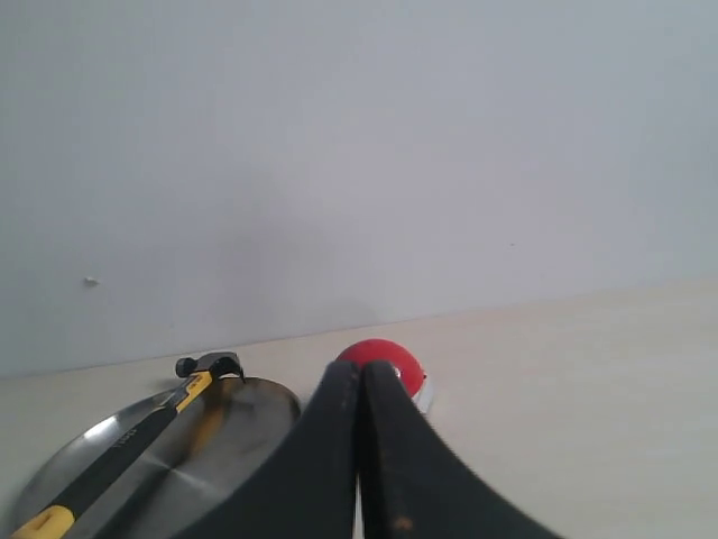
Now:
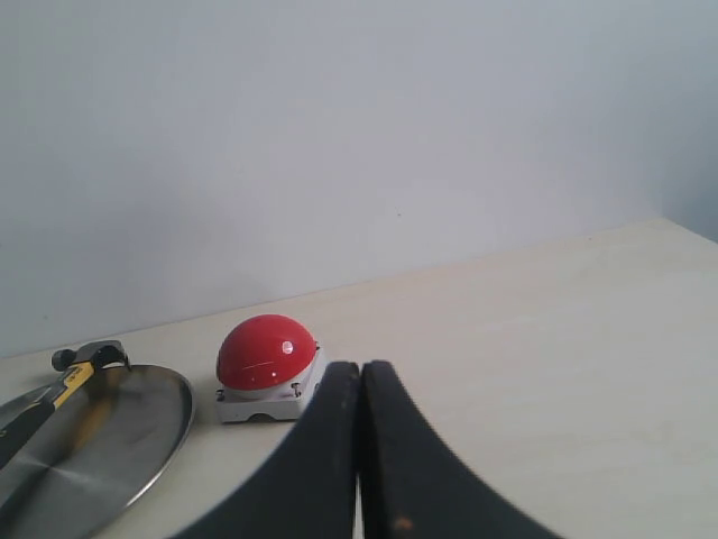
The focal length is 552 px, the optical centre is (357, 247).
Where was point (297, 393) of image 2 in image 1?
hidden
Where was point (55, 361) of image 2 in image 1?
[178, 367]
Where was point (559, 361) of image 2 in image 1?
[691, 412]
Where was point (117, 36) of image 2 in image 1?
[249, 71]
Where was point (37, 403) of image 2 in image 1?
[162, 407]
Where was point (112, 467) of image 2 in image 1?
[226, 475]
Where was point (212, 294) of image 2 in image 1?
[320, 314]
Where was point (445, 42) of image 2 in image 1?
[568, 69]
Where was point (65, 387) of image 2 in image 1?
[187, 394]
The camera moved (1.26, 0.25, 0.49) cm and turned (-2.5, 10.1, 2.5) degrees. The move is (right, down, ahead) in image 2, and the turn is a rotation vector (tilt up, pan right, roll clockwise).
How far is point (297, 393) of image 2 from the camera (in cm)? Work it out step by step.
Match in image 1: hidden, so can't triangulate
Depth: about 45.9 cm
